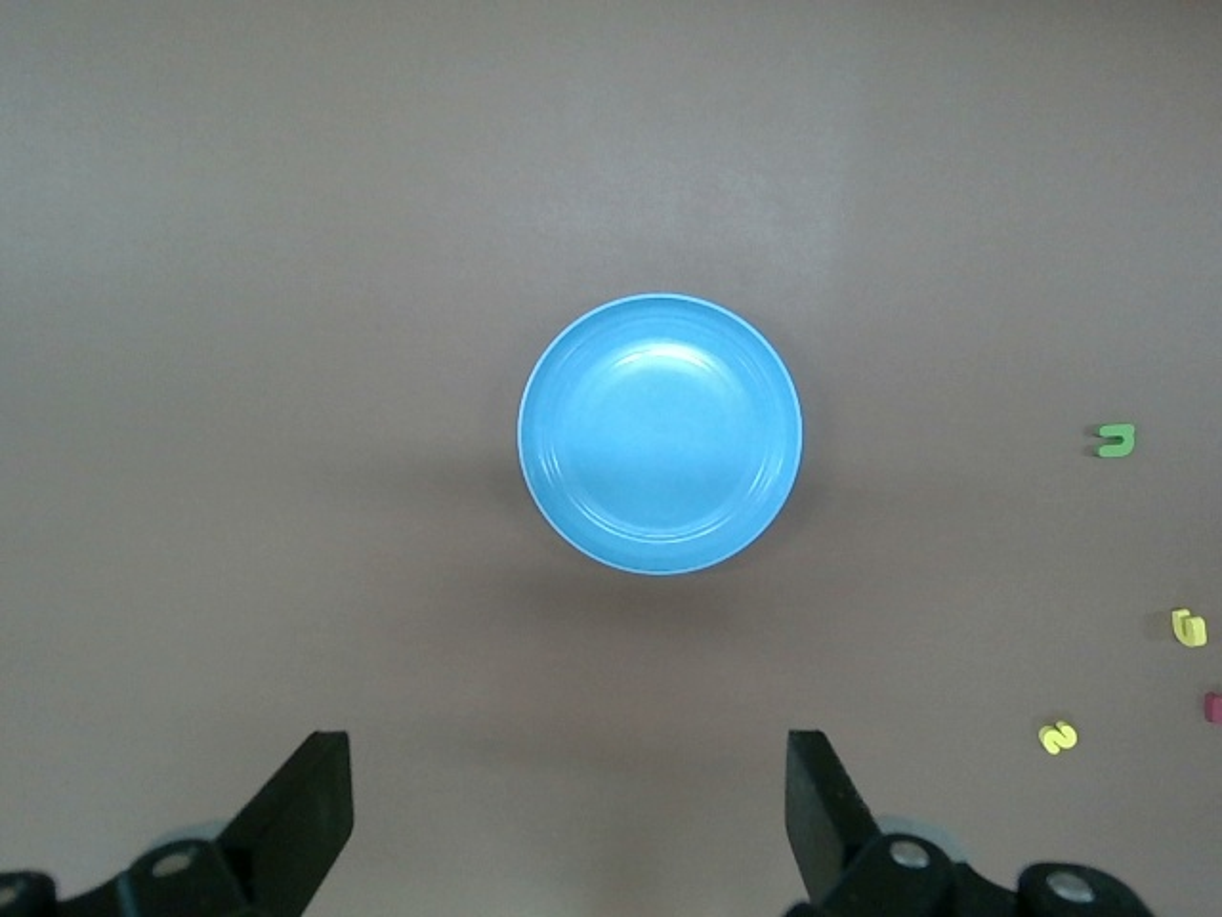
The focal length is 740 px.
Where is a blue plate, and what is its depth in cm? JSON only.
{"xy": [659, 421], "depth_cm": 53.1}
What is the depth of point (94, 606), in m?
0.583
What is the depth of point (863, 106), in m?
0.491
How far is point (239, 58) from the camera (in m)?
0.504
